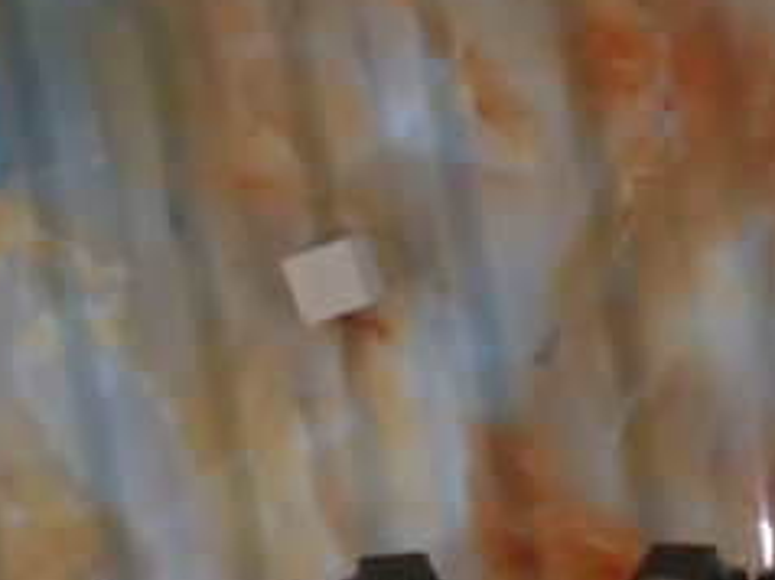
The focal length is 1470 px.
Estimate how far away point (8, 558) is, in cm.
44.6
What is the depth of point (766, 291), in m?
0.417
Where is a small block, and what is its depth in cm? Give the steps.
Position in the image: (333, 275)
Edges: (295, 294), (374, 265)
Span in pixels = √((374 − 295)² + (294 − 265)²) = 84 px
True span ≈ 2.4 cm
Depth = focal length × true span ÷ span in pixels = 1470 × 2.4 ÷ 84 = 42.0 cm
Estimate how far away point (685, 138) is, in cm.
41.5
